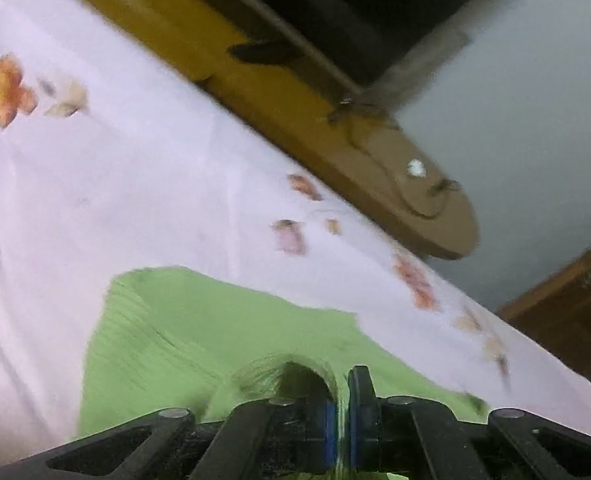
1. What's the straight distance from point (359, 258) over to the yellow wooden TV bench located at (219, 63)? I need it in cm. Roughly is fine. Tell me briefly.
~35cm
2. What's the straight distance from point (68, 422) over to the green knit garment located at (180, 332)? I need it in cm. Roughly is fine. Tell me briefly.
~8cm
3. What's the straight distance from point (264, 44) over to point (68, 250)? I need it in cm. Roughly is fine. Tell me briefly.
~58cm
